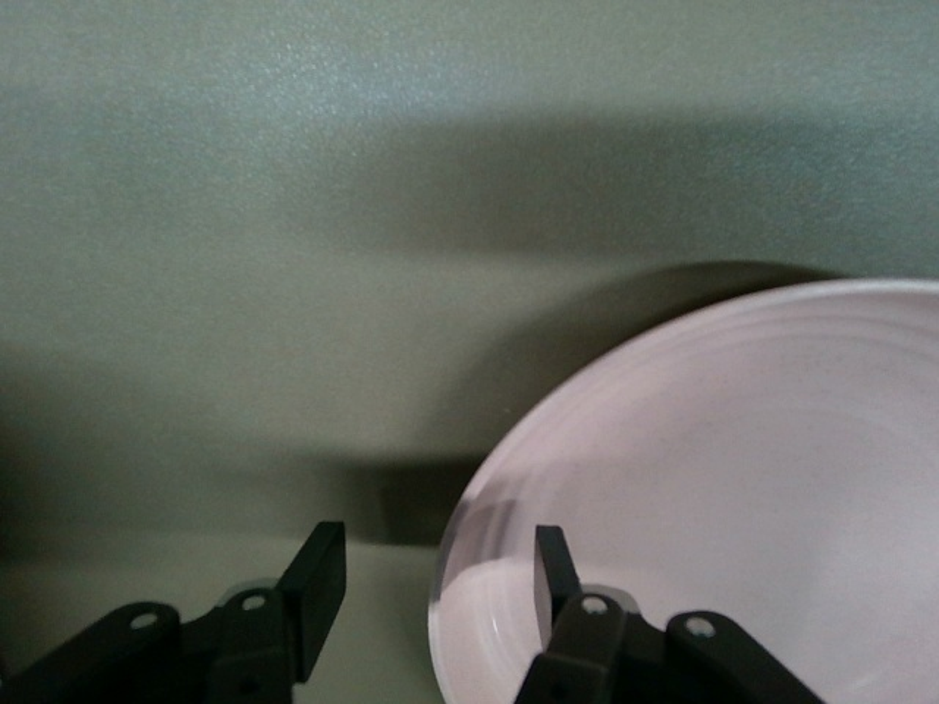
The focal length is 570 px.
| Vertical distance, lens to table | 14.4 cm |
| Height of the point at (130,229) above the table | 0.0 cm |
